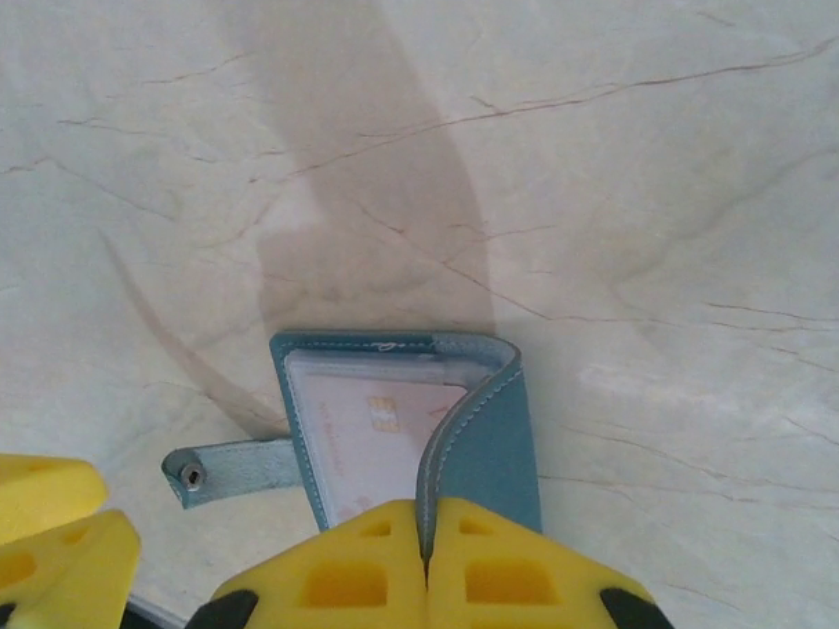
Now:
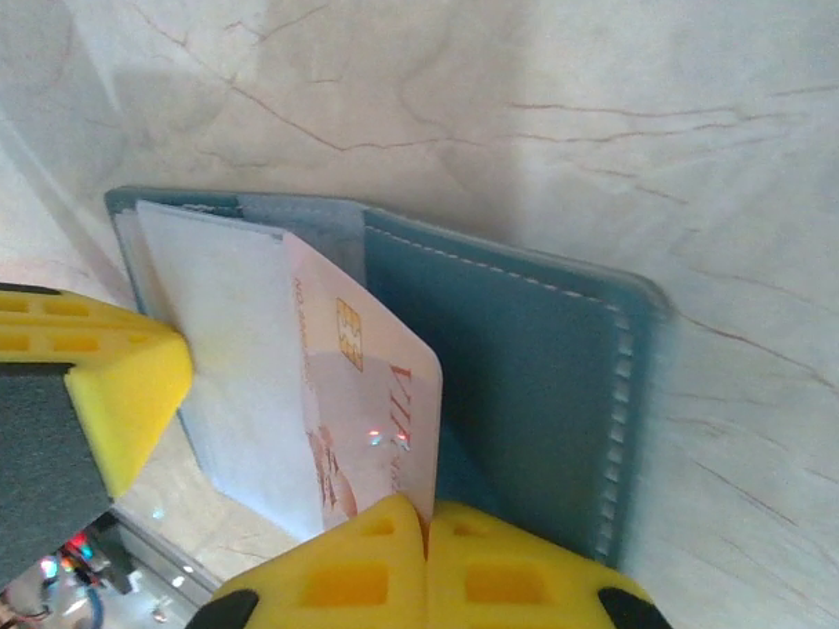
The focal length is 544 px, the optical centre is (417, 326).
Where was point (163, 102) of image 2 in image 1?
[362, 269]
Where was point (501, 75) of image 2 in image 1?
[701, 285]
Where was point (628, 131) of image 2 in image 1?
[794, 326]
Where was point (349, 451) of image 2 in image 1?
hidden
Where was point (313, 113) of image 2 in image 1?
[527, 292]
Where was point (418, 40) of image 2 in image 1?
[635, 257]
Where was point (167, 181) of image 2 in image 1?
[347, 327]
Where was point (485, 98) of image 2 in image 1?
[685, 297]
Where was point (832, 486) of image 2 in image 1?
out of view
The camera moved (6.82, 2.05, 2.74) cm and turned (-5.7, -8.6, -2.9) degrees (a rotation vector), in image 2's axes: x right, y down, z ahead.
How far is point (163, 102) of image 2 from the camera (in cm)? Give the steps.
Same point in image 1: (362, 269)
Lens distortion: small
Corrected for the turn = (362, 269) rotated by (5.7, 8.6, 2.9) degrees = (448, 213)
Shift in x = 448 − 163 = 285 px
Pixels from centre = 448 − 417 = 31 px
Depth = (focal length × move right − pixels from centre × move ahead) / shift = (544 × 6.82 − 31 × 2.74) / 285 = (3710.08 − 84.94) / 285 = 3625.14 / 285 = 12.7 cm
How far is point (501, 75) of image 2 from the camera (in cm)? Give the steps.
Same point in image 1: (701, 285)
Lens distortion: small
Corrected for the turn = (701, 285) rotated by (5.7, 8.6, 2.9) degrees = (823, 241)
Shift in x = 823 − 501 = 322 px
Pixels from centre = 823 − 417 = 406 px
Depth = (focal length × move right − pixels from centre × move ahead) / shift = (544 × 6.82 − 406 × 2.74) / 322 = (3710.08 − 1112.44) / 322 = 2597.64 / 322 = 8.1 cm
